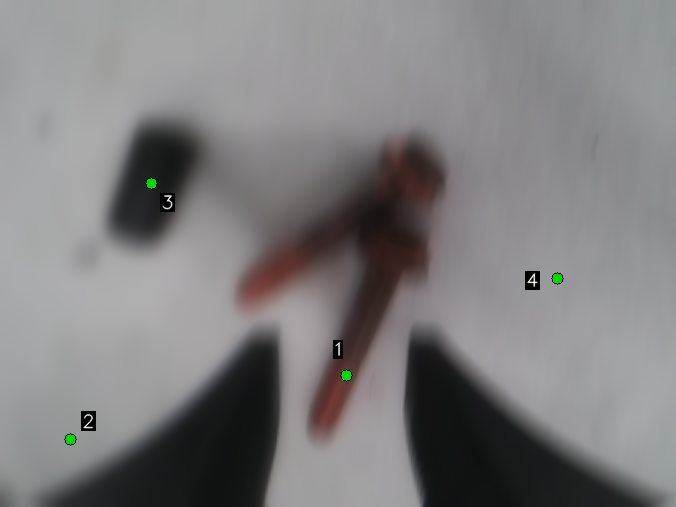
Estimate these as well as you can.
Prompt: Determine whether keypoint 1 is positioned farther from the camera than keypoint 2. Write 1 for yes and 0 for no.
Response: 0

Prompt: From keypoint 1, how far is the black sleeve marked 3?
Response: Roughly 8.0cm.

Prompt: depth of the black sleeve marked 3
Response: Its depth is about 15.0cm.

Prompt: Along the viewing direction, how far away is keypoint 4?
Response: The depth is 13.8cm.

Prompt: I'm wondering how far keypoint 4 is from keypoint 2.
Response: Close to 18.8cm.

